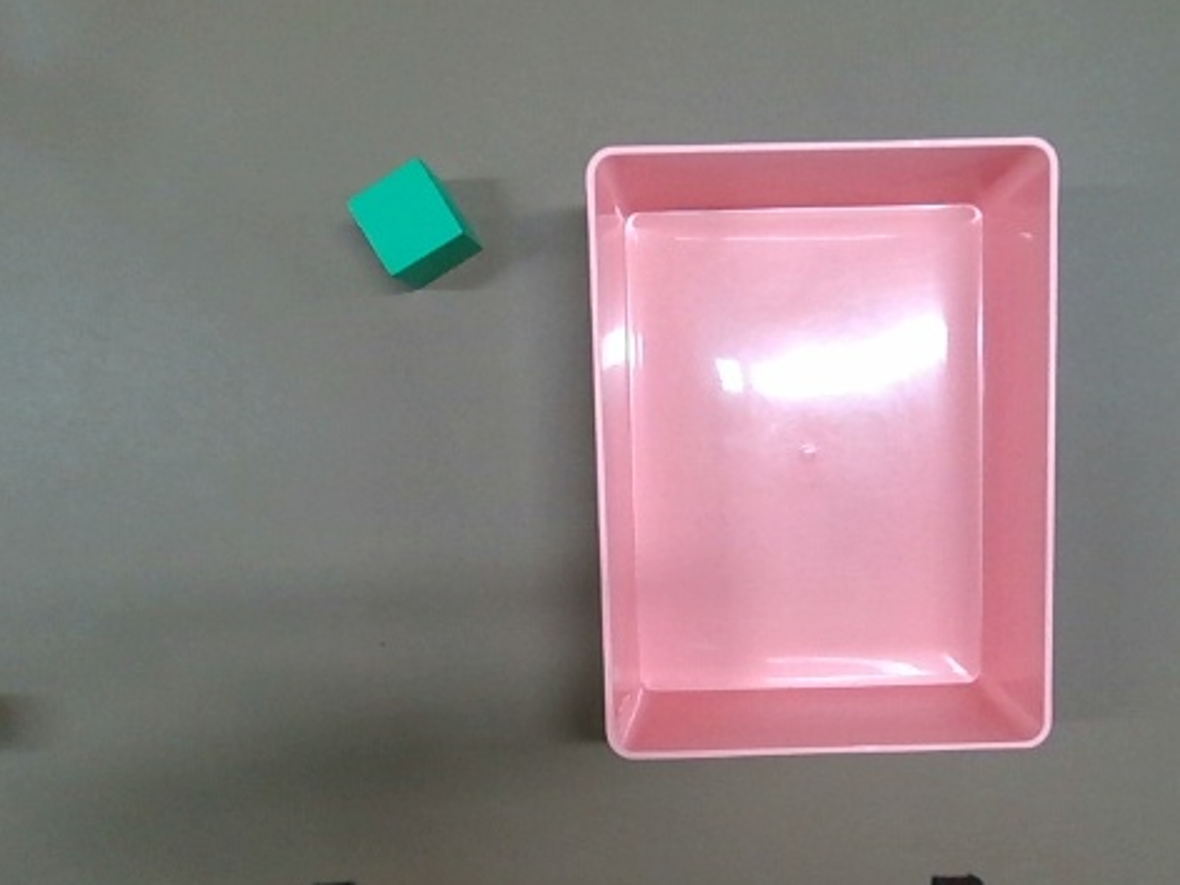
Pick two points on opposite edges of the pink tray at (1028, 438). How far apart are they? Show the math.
True size ~ 32.4 cm
Opposite edges: (820, 143), (836, 750)
Size in the image = sqrt((836 - 820)**2 + (750 - 143)**2) = 607 px
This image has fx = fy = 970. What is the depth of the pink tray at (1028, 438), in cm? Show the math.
Distance from the camera = focal length * true size / size in the image = 970 * 32.4 / 607 = 51.8 cm
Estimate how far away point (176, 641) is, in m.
0.620
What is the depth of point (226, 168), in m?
0.584
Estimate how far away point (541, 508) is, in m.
0.609
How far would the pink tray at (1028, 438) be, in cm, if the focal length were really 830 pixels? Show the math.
Distance from the camera = focal length * true size / size in the image = 830 * 32.4 / 607 = 44.3 cm
